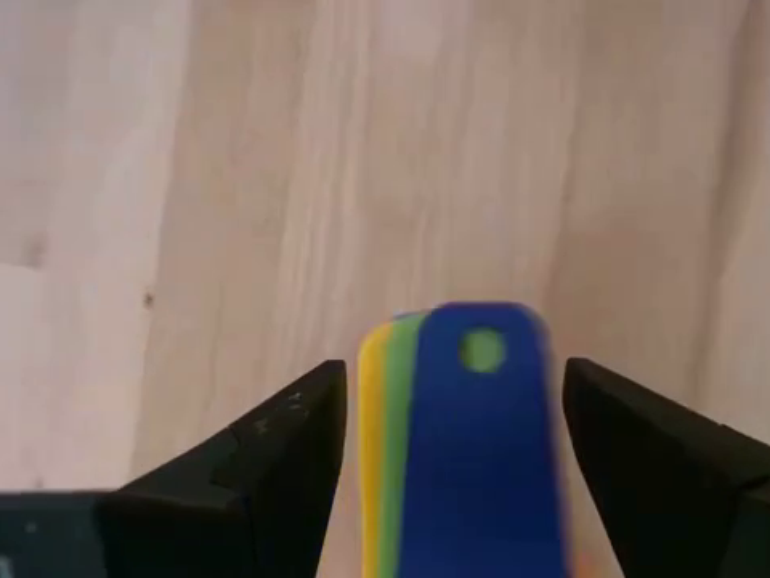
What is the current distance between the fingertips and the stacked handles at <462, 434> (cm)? approx 1.1 centimetres
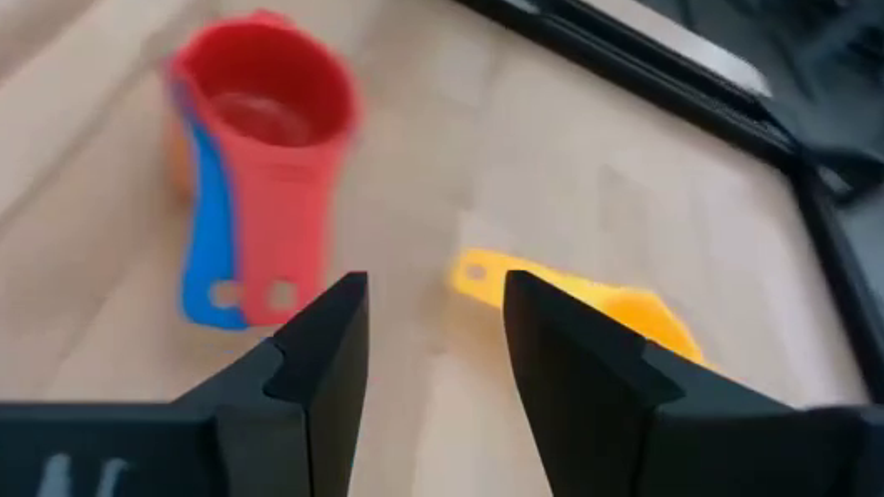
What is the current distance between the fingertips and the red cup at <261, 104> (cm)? approx 18.0 centimetres
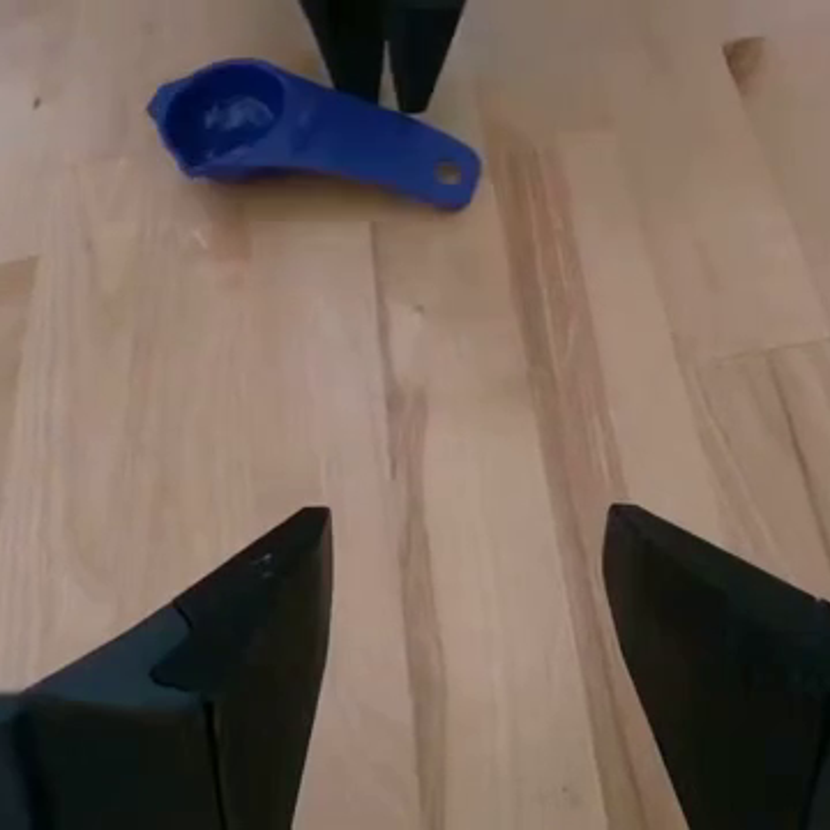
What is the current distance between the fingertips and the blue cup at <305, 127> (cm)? approx 20.5 centimetres
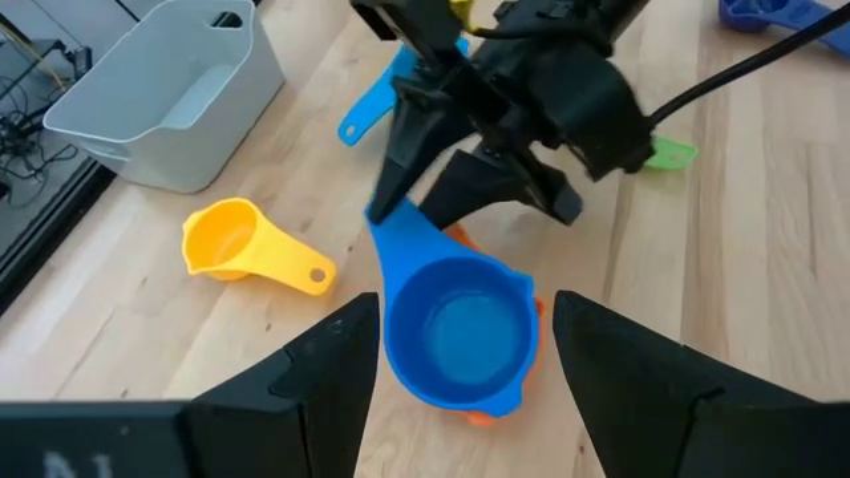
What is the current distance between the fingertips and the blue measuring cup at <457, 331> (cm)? approx 14.4 centimetres
